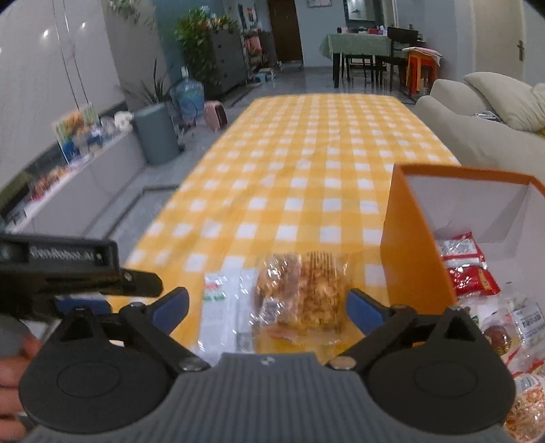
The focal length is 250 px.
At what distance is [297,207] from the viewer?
0.373 m

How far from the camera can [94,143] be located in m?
1.236

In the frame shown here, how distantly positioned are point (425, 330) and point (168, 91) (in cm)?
245.1

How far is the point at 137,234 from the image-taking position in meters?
1.065

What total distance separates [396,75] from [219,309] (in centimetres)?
410.0

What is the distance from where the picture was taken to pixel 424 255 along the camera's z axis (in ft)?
0.496

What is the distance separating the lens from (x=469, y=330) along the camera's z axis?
0.060 m

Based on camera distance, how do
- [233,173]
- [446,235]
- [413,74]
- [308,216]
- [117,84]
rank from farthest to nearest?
[413,74], [117,84], [233,173], [308,216], [446,235]

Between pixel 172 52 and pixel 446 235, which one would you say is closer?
pixel 446 235

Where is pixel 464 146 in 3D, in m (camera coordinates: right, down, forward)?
(0.632, -0.268, 0.609)

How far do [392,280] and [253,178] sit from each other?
0.307 metres

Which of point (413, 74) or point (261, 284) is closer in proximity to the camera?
point (261, 284)

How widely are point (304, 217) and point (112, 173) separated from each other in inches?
57.59

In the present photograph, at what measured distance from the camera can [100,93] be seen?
1.356 metres

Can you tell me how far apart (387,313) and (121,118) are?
6.163 ft

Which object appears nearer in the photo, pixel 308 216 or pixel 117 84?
pixel 308 216

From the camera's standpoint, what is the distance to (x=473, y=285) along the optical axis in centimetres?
20.0

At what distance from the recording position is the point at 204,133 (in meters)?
1.955

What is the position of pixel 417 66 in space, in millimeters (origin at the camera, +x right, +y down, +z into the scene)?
(1534, -1693, 1898)

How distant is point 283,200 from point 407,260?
0.760 ft

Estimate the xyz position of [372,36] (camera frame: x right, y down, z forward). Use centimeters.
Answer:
(123.2, -230.1, 219.1)

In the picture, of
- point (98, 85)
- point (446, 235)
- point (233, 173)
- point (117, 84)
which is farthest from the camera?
point (117, 84)

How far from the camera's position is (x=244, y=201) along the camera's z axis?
1.321 ft
